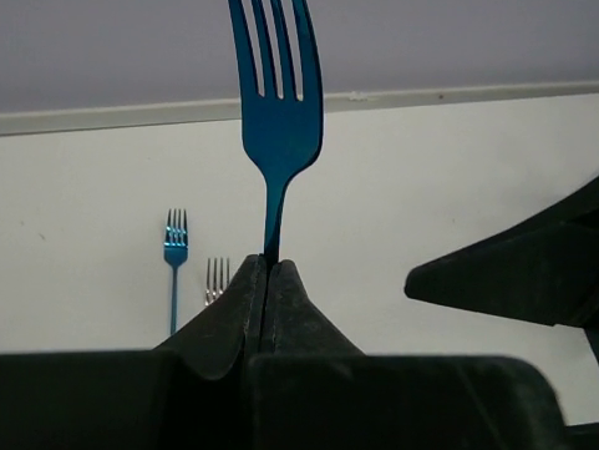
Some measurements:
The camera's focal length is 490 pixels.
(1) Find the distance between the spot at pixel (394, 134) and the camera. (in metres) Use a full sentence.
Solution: The range from the camera to the spot at pixel (394, 134) is 0.663 m.
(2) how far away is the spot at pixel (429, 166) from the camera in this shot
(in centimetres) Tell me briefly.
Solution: The spot at pixel (429, 166) sits 64.4 cm from the camera.
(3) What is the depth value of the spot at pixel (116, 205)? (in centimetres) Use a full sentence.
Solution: The spot at pixel (116, 205) is at a depth of 51.0 cm.
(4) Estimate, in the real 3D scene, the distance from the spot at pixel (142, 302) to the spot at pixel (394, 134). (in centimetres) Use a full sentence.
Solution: The distance of the spot at pixel (142, 302) from the spot at pixel (394, 134) is about 39.5 cm.
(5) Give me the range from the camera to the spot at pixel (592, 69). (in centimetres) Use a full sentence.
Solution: Measured from the camera, the spot at pixel (592, 69) is 81.7 cm away.
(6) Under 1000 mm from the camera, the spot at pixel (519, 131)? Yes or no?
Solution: yes
